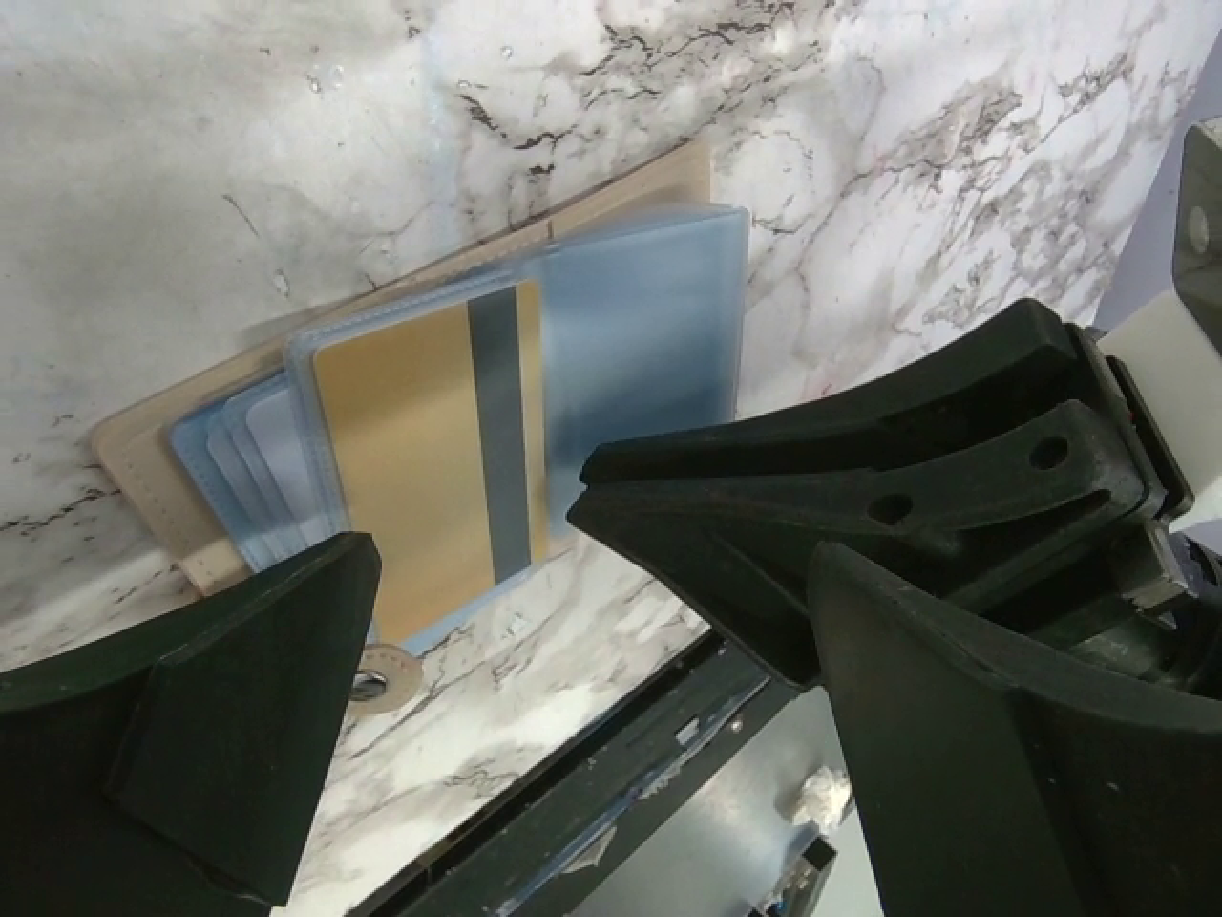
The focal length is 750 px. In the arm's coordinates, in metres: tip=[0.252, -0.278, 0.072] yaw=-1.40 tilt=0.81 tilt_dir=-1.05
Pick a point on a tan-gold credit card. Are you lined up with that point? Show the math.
Tan-gold credit card: at (430, 400)
Going straight down, the gripper lands at: (448, 463)
Gap right in the image ≈ -0.003 m
Gap up in the image ≈ 0.019 m
Image right, in the arm's axes = (cos(yaw), sin(yaw)) = (cos(-1.40), sin(-1.40)) = (0.170, -0.985)
Image up, in the arm's axes = (-sin(yaw), cos(yaw)) = (0.985, 0.170)
Move = gap right × image right + gap up × image up = -0.003 × (0.170, -0.985) + 0.019 × (0.985, 0.170) = (0.018, 0.006) m
New position = tip + move = (0.252, -0.278) + (0.018, 0.006) = (0.270, -0.272) m
Length of the move = √(0.018² + 0.006²) = 0.019 m
Lined up (within 0.02 m)? 0.019 < 0.02, so yes
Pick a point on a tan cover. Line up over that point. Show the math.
Tan cover: at (134, 449)
Going straight down, the gripper lands at: (448, 463)
Gap right in the image ≈ -0.057 m
Gap up in the image ≈ 0.026 m
Image right, in the arm's axes = (cos(yaw), sin(yaw)) = (cos(-1.40), sin(-1.40)) = (0.170, -0.985)
Image up, in the arm's axes = (-sin(yaw), cos(yaw)) = (0.985, 0.170)
Move = gap right × image right + gap up × image up = -0.057 × (0.170, -0.985) + 0.026 × (0.985, 0.170) = (0.016, 0.061) m
New position = tip + move = (0.252, -0.278) + (0.016, 0.061) = (0.268, -0.217) m
Length of the move = √(0.016² + 0.061²) = 0.063 m
Lined up already (within 0.02 m)? 0.063 ≥ 0.02, so no
